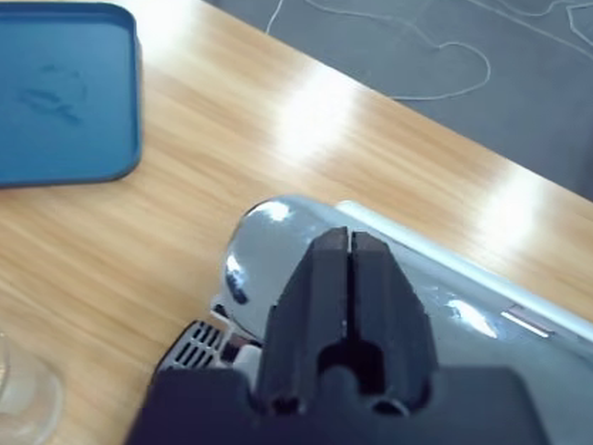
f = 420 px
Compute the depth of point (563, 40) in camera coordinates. Around 2.062 m.
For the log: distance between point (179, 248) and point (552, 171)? Approximately 1.606 m.
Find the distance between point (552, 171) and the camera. Estimated at 1.544 m.
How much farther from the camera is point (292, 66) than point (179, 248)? About 0.148 m further away.
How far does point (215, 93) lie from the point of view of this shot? Approximately 0.465 m.
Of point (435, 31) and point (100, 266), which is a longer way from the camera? I'd go with point (435, 31).
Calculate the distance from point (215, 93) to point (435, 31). It's about 1.777 m.
